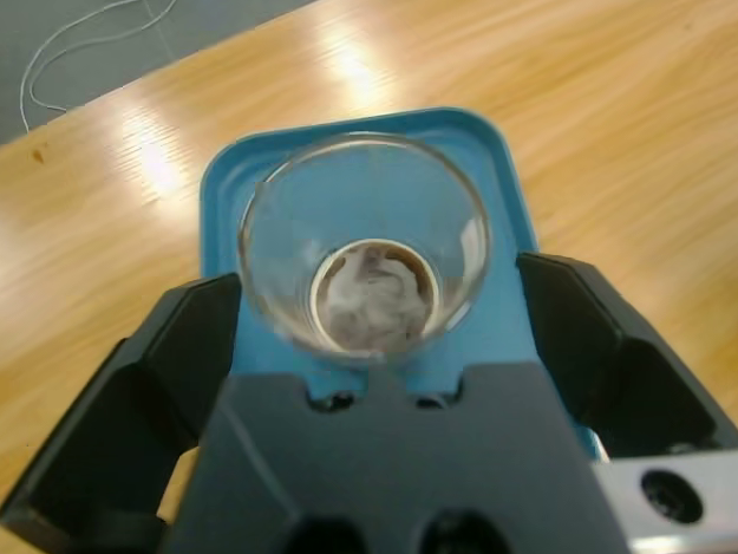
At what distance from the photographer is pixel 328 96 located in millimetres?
228

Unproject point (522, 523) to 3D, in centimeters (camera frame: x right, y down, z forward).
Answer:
(1.7, 2.8, 3.7)

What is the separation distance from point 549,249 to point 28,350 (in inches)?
11.11

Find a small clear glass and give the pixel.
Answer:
[366, 254]

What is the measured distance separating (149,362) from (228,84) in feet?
0.725

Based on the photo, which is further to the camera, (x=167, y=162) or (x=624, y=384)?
(x=167, y=162)

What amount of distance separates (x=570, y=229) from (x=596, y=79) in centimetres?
10.8

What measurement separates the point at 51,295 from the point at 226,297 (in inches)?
6.19

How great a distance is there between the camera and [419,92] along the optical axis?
22.6 cm

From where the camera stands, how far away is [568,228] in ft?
0.626

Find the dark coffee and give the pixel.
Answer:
(374, 300)

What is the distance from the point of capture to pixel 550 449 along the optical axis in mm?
45

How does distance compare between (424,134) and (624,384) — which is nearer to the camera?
(624,384)

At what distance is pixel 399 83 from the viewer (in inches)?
9.01

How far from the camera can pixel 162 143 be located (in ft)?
0.728

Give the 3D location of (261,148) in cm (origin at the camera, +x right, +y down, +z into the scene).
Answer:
(-6.2, -7.4, 21.0)

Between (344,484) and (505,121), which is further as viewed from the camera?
(505,121)

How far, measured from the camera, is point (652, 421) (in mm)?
65

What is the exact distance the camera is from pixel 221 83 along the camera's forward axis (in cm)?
23.6
